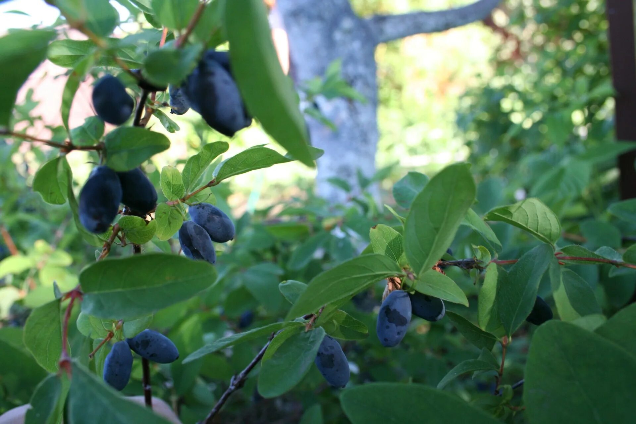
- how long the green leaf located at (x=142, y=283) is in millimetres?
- About 37mm
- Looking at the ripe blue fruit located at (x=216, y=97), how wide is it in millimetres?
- About 12mm
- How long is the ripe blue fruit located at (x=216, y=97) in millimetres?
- About 20mm
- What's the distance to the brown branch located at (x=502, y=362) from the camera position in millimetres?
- About 207mm
